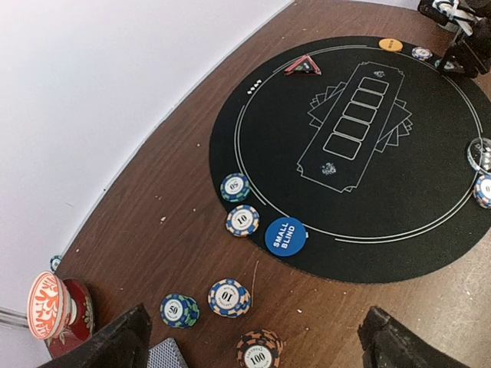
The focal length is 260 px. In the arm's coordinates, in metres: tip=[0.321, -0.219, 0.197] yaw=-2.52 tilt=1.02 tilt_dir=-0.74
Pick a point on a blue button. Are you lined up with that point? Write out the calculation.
Blue button: at (285, 237)
Spot straight below the gripper: (311, 331)
Offset right in the picture: about -0.022 m
Offset up in the picture: about 0.108 m
Picture right, in the arm's axes = (cos(yaw), sin(yaw)) = (cos(-2.52), sin(-2.52)) = (-0.813, -0.582)
Picture up, in the arm's axes = (-sin(yaw), cos(yaw)) = (0.582, -0.813)
Move = offset right * picture right + offset up * picture up = -0.022 * (-0.813, -0.582) + 0.108 * (0.582, -0.813) = (0.081, -0.075) m
Goal = tip + move = (0.321, -0.219) + (0.081, -0.075) = (0.402, -0.294) m
Distance to move = sqrt(0.081^2 + (-0.075)^2) = 0.110 m
Lined up (within 0.02 m)? 0.110 >= 0.02, so no
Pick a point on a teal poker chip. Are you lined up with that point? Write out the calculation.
Teal poker chip: at (235, 185)
Spot straight below the gripper: (311, 331)
Offset right in the picture: about -0.084 m
Offset up in the picture: about 0.185 m
Picture right, in the arm's axes = (cos(yaw), sin(yaw)) = (cos(-2.52), sin(-2.52)) = (-0.813, -0.582)
Picture up, in the arm's axes = (-sin(yaw), cos(yaw)) = (0.582, -0.813)
Move = offset right * picture right + offset up * picture up = -0.084 * (-0.813, -0.582) + 0.185 * (0.582, -0.813) = (0.176, -0.102) m
Goal = tip + move = (0.321, -0.219) + (0.176, -0.102) = (0.497, -0.321) m
Distance to move = sqrt(0.176^2 + (-0.102)^2) = 0.203 m
Lined up (within 0.02 m)? 0.203 >= 0.02, so no
